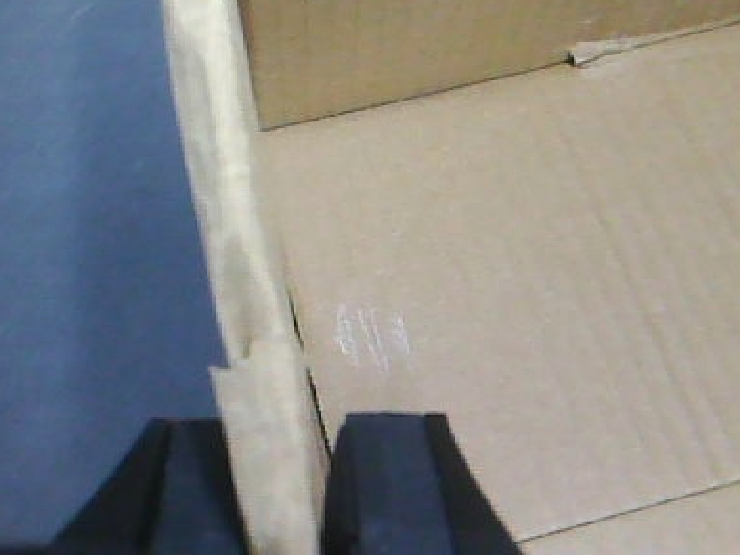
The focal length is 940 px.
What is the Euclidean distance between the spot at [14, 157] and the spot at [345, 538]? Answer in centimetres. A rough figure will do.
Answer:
~52cm
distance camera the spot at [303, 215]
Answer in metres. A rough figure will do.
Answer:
~0.32m
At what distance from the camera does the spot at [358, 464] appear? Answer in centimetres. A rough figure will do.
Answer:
~10cm
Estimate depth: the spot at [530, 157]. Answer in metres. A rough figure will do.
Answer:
~0.33m
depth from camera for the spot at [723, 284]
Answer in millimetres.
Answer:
~314mm
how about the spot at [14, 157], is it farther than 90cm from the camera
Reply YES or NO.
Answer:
NO
